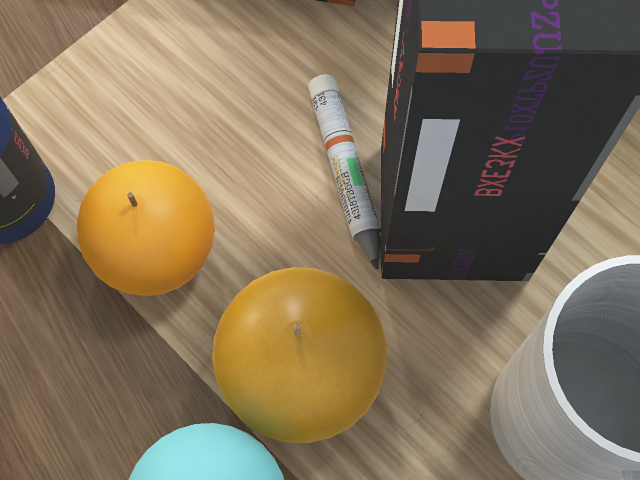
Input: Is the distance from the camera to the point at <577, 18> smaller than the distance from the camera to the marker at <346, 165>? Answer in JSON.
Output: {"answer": true}
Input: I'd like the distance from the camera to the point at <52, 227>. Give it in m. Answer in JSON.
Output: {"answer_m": 0.466}
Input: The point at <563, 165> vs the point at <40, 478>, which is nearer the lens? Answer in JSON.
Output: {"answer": "point at <563, 165>"}
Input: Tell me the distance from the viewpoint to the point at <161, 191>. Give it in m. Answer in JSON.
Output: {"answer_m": 0.412}
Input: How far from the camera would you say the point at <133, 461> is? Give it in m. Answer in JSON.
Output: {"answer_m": 0.427}
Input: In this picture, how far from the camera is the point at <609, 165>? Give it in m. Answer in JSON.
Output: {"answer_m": 0.475}
